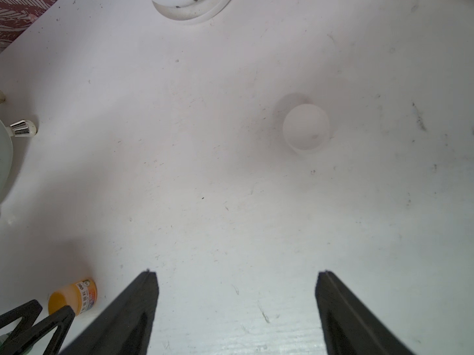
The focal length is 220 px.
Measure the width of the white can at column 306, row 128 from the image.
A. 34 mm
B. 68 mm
A
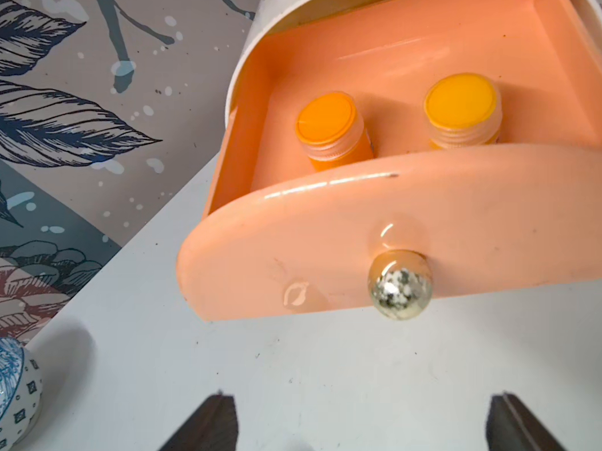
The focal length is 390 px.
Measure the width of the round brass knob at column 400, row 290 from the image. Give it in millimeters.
21 mm.
